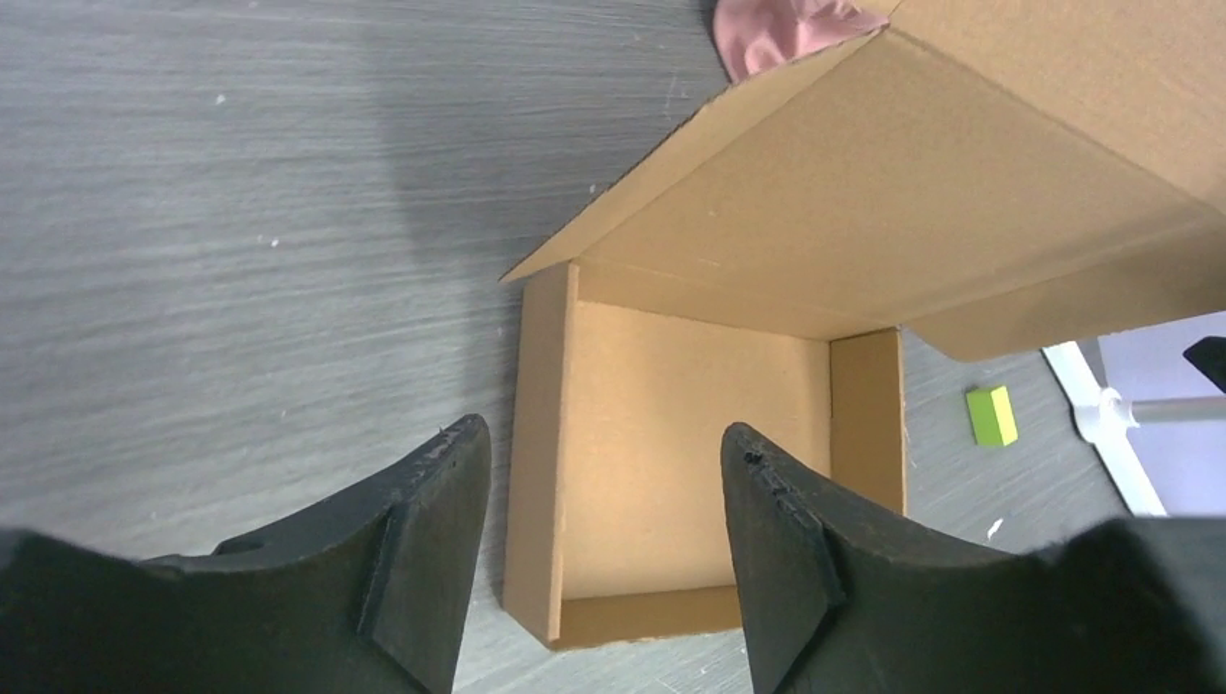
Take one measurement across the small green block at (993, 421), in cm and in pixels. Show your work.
True size ≈ 5.4 cm
Edge pixels: (985, 388), (999, 446)
Apparent size = √((999 - 985)² + (446 - 388)²) = 60 px
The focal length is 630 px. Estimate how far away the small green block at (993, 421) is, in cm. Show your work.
Distance = focal length · true size / apparent size = 630 · 5.4 / 60 = 56.7 cm
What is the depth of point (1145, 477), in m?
0.70
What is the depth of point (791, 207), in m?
0.25
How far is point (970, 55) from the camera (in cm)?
16.5
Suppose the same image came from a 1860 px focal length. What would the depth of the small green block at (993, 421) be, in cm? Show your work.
Distance = focal length · true size / apparent size = 1860 · 5.4 / 60 = 167.4 cm
